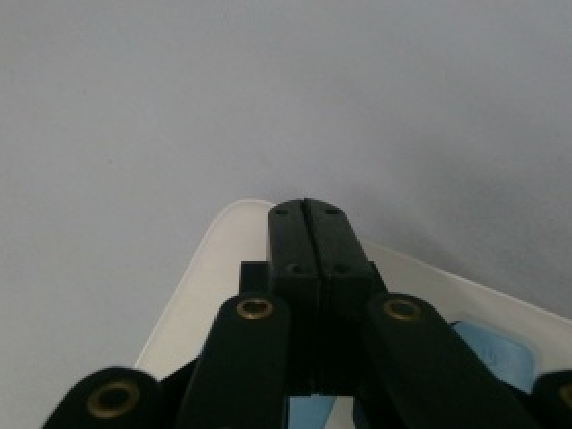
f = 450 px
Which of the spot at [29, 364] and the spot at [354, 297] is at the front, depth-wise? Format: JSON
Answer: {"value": "spot at [354, 297]"}
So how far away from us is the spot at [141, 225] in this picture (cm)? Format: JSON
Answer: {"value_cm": 16.0}
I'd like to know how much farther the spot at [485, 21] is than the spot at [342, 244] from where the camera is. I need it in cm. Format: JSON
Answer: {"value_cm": 7.6}
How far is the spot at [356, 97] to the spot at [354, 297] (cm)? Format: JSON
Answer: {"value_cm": 10.3}
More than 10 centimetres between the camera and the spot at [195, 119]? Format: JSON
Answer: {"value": true}
